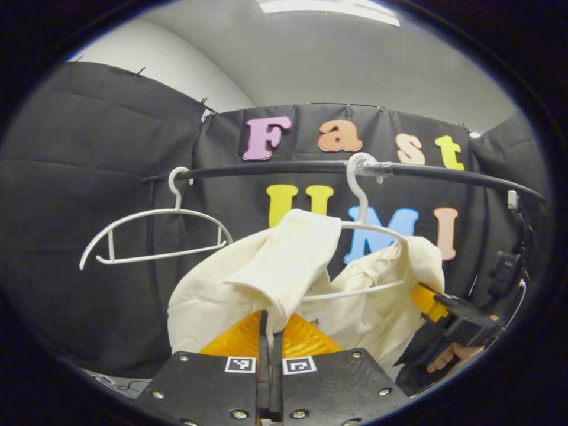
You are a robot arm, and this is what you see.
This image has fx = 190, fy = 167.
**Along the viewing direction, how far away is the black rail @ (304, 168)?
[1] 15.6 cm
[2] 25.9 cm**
[2]

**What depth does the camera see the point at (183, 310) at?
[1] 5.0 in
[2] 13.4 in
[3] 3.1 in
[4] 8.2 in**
[1]

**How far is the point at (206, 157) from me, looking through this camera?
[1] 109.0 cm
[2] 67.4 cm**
[1]

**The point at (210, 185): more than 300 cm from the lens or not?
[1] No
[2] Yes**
[1]

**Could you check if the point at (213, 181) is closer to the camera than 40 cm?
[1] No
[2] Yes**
[1]

